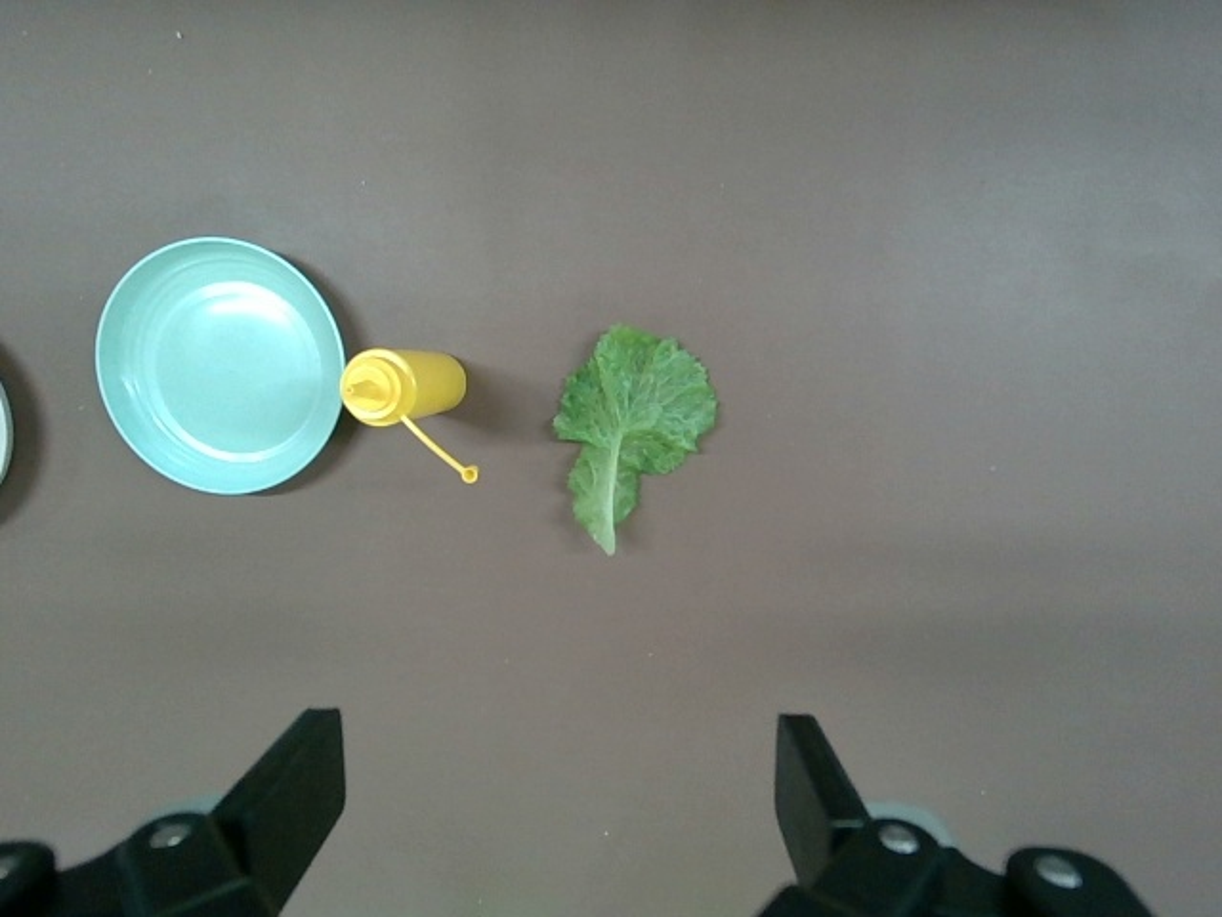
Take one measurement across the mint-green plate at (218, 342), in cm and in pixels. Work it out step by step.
True size ≈ 19.9 cm
Edges: (219, 237), (219, 491)
Size in pixels = 491 - 237 = 254 px
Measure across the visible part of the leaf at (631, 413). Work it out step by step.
True size ≈ 13.9 cm
Edges: (571, 490), (682, 351)
Size in pixels = √((682 - 571)² + (490 - 351)²) = 178 px
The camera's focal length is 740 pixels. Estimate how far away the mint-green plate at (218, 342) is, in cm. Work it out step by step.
Distance from the camera = focal length · true size / size in pixels = 740 · 19.9 / 254 = 58.0 cm
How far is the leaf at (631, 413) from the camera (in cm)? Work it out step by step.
Distance from the camera = focal length · true size / size in pixels = 740 · 13.9 / 178 = 57.8 cm
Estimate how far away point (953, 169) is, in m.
0.556
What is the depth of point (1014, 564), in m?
0.598
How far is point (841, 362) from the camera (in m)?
0.580
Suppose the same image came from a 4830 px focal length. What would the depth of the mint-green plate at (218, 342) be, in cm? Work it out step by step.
Distance from the camera = focal length · true size / size in pixels = 4830 · 19.9 / 254 = 378.4 cm
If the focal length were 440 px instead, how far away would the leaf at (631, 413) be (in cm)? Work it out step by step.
Distance from the camera = focal length · true size / size in pixels = 440 · 13.9 / 178 = 34.4 cm
